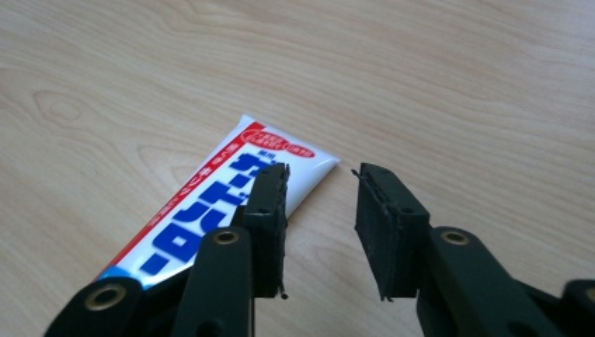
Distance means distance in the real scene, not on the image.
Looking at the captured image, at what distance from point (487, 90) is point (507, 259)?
10.3 cm

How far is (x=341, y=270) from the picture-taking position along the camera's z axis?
0.14 metres

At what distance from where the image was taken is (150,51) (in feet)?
0.73

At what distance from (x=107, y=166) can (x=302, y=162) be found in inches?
4.48

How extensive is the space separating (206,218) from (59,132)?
0.14 metres

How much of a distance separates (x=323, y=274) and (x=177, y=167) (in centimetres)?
9.8

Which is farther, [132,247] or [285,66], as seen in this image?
[285,66]

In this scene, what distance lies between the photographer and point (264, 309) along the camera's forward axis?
132 mm

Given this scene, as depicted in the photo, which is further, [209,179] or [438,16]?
[438,16]

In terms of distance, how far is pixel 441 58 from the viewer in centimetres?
20.1

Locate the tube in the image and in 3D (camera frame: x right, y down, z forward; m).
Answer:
(211, 204), at (-0.036, 0.015, 0.130)

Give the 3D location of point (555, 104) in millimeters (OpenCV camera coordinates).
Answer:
(151, -37, 177)

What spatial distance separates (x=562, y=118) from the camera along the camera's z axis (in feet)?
0.56

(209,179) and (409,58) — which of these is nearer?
(209,179)

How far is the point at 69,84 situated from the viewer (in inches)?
8.24

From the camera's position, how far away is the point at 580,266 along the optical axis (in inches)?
5.24

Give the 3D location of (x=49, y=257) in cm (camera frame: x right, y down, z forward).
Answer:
(-12.1, 4.4, 14.9)

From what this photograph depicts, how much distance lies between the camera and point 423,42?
209mm
